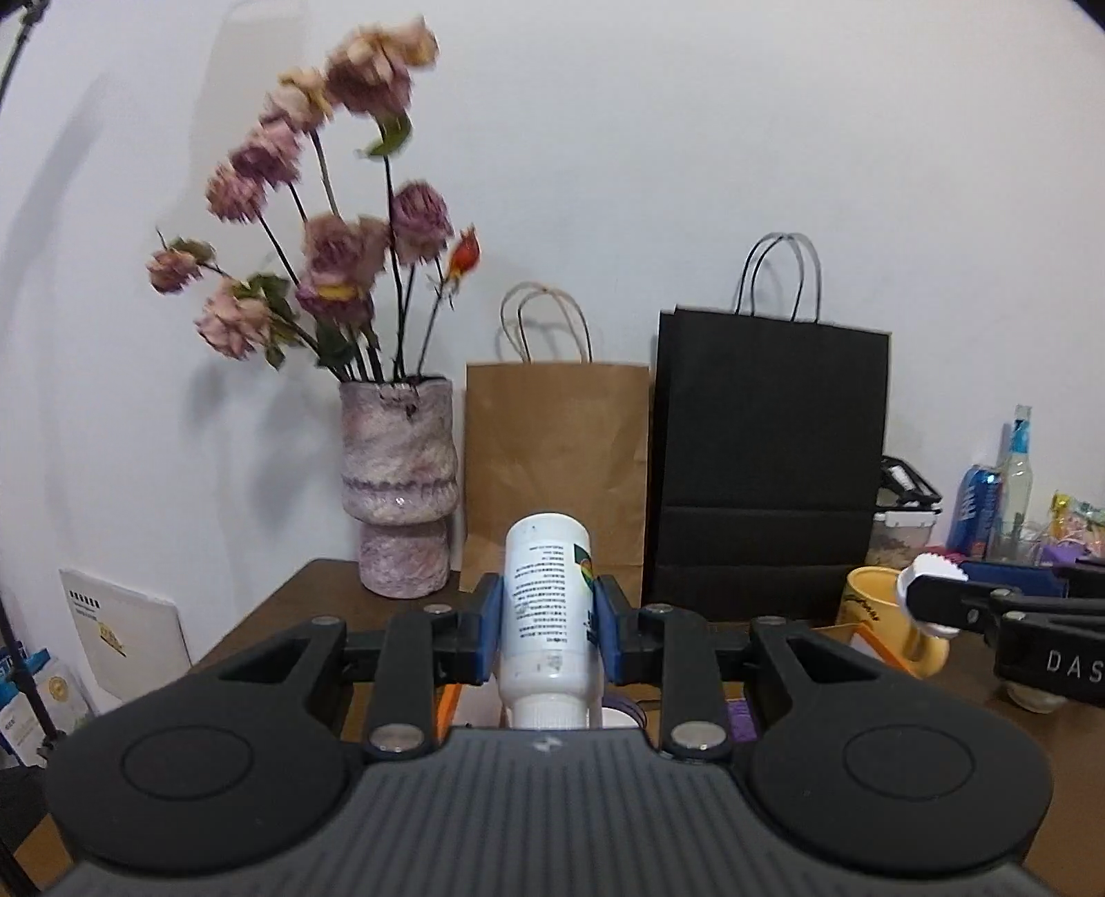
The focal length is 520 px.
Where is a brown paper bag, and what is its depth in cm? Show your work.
Pixel: (556, 470)
Edge pixels: (464, 439), (647, 446)
Size in pixels = √((647 − 464)² + (446 − 439)²) = 183 px
Real size ≈ 20.7 cm
Distance from the camera = focal length × real size / size in pixels = 520 × 20.7 / 183 = 58.8 cm
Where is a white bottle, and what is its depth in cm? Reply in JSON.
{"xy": [548, 608], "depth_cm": 13.4}
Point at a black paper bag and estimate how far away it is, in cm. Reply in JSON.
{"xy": [767, 470], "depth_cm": 50.1}
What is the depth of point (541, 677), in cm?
11.9
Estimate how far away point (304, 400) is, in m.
0.634
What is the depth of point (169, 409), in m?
0.648
